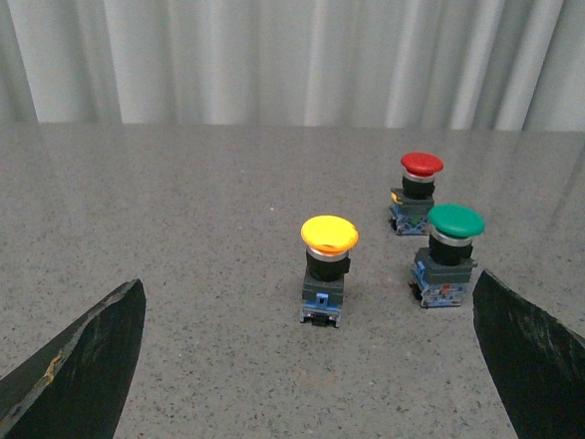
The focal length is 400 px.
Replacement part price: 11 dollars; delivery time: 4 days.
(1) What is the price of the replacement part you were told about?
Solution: 11 dollars
(2) Is the yellow button located at (328, 268) to your left, gripper-wise? Answer yes or no.
Solution: no
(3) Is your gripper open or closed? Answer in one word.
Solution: Open
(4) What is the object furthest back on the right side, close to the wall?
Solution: A red-topped push button
(5) How far ahead of the fingertips, in the direction they point, is the green-capped button located at (447, 253)?
Solution: 15.0 cm
(6) Give the lateral move that would center the gripper on the green-capped button located at (447, 253).
Solution: 12.1 cm right
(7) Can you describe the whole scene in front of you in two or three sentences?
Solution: Three small push-button-like objects with coloured round tops, one yellow, one red and one green, stand on a speckled grey-brown surface. A white panelled wall is behind them, and two dark gripper fingers show at the lower left and right edges.
